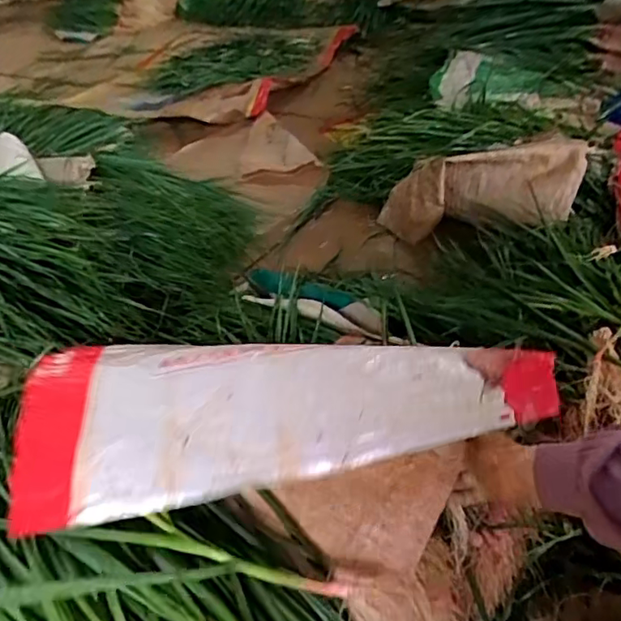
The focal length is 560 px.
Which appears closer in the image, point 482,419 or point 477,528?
point 482,419

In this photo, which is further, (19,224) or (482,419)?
(19,224)

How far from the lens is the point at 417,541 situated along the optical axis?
0.580 meters

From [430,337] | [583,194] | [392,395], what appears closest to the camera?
[392,395]

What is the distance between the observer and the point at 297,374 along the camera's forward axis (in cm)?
62.9

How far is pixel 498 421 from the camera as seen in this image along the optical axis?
1.811 ft

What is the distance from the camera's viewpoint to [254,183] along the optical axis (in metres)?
1.699

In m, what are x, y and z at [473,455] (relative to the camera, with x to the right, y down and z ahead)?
(0.161, 0.143, 0.556)

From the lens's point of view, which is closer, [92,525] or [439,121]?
[92,525]

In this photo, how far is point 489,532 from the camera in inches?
26.36

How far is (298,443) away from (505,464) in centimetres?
20.2

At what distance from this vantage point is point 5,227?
1.015 m

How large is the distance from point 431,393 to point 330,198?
1048 mm

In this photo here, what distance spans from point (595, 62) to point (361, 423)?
2.161 m

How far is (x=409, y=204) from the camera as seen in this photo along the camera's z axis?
1422mm

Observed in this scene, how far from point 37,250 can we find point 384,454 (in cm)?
75.1

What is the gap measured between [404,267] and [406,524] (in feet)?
2.587

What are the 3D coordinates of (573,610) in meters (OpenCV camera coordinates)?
(0.323, 0.367, 0.690)

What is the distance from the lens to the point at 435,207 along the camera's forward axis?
127.1cm

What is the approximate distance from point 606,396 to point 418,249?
0.724 m

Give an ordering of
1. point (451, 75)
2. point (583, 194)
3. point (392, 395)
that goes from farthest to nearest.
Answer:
point (451, 75), point (583, 194), point (392, 395)

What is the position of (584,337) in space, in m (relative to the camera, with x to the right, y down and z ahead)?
(0.365, 0.036, 0.749)

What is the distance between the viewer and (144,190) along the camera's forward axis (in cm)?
129.6
